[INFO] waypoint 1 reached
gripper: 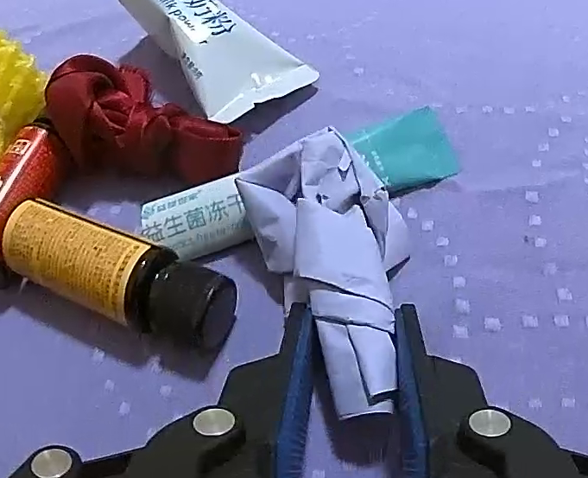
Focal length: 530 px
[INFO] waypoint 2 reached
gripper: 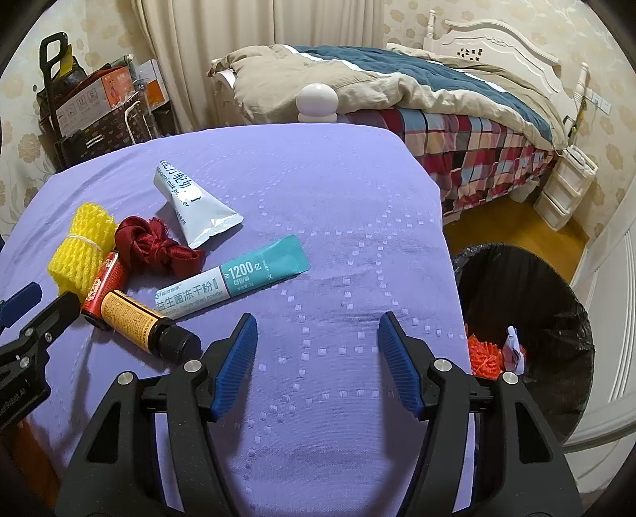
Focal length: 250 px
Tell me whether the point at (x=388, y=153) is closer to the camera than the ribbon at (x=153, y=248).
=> no
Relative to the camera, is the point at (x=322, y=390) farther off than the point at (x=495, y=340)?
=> no
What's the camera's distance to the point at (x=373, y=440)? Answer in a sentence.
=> The point at (x=373, y=440) has a depth from the camera of 8.4 cm.
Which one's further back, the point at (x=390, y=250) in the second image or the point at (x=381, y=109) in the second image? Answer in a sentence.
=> Of the point at (x=390, y=250) in the second image and the point at (x=381, y=109) in the second image, the one farther from the camera is the point at (x=381, y=109) in the second image.
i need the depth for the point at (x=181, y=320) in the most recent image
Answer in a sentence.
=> The estimated depth of the point at (x=181, y=320) in the most recent image from the camera is 12.2 cm.
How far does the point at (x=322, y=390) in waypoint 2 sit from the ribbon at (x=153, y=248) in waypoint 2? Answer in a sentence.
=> The ribbon at (x=153, y=248) in waypoint 2 and the point at (x=322, y=390) in waypoint 2 are 12.7 cm apart.
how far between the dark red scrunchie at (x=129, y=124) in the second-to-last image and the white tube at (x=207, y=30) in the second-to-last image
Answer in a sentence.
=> Measured point to point, the dark red scrunchie at (x=129, y=124) in the second-to-last image and the white tube at (x=207, y=30) in the second-to-last image are 4.8 cm apart.
